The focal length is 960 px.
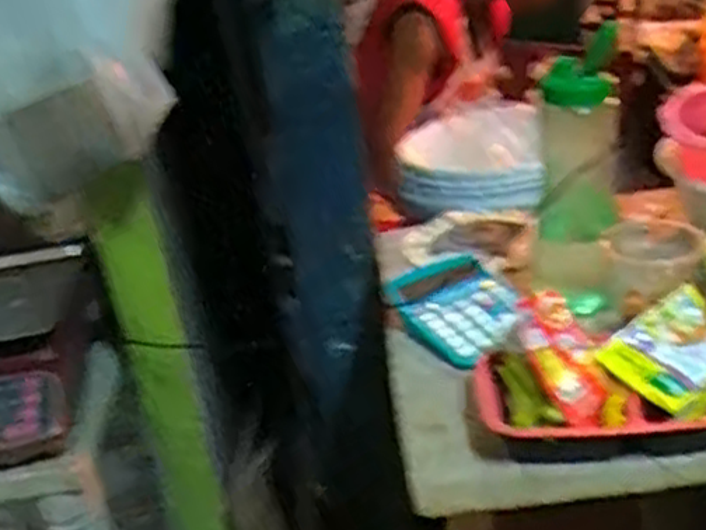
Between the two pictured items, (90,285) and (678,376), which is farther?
(90,285)

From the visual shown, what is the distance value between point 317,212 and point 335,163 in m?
0.063

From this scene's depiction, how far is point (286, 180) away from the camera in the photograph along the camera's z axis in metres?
1.125

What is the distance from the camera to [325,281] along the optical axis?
3.905 ft

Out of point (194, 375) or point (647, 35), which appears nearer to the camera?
point (194, 375)

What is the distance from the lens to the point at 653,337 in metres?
0.808

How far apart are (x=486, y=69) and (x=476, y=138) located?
515 millimetres

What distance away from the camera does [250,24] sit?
3.426ft

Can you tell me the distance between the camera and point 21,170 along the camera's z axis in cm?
101.3

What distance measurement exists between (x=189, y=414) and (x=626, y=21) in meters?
1.478

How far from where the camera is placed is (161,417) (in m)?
1.229

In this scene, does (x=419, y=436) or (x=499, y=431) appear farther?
(x=419, y=436)

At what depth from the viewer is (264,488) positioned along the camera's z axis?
135.8 centimetres

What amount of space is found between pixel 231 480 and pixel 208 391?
18.1cm

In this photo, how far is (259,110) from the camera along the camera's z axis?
107.0cm

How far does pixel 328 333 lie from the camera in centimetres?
123.0

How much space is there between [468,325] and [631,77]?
1.360 metres

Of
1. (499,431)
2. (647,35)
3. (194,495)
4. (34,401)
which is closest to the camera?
(499,431)

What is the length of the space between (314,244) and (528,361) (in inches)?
17.51

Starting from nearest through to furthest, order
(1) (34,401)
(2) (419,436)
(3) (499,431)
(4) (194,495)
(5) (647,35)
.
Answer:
(3) (499,431)
(2) (419,436)
(1) (34,401)
(4) (194,495)
(5) (647,35)

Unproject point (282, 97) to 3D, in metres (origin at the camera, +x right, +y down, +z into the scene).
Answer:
(-0.078, -0.187, 1.074)

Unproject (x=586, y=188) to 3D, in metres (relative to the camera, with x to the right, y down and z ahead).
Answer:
(0.232, -0.076, 0.939)

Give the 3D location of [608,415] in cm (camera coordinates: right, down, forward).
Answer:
(20.5, 12.1, 75.5)
